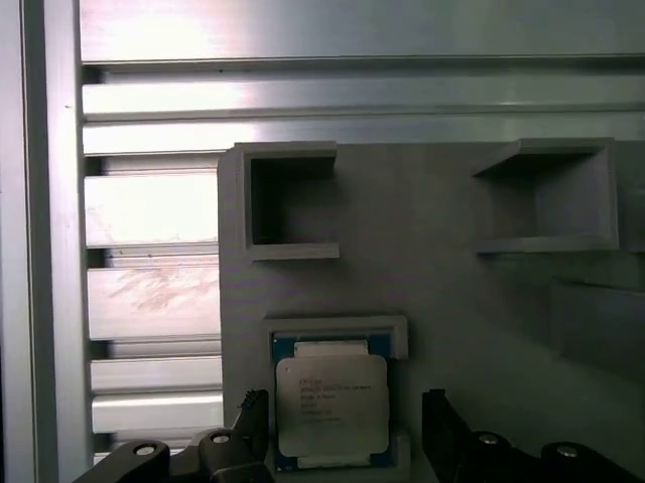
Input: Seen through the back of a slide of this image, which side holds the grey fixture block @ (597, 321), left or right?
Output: Left
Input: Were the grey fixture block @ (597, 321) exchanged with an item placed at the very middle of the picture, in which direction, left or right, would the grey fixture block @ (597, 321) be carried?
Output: Left
